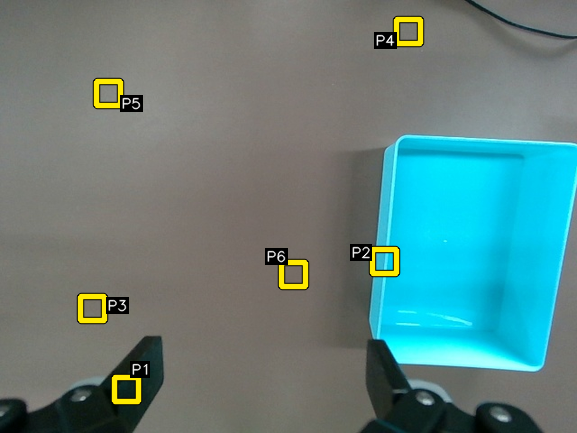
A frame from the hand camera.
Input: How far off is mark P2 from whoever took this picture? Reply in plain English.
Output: It's roughly 48.3 cm from the lens.
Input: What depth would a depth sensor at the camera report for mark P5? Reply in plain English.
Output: It's 54.8 cm away.
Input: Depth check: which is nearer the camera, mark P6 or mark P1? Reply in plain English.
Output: Mark P1, it seems.
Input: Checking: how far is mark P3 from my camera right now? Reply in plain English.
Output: Around 60.7 cm.
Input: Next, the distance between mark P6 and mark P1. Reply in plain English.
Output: My estimate is 47.5 cm.
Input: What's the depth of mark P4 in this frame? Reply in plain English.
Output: It's roughly 52.0 cm from the lens.
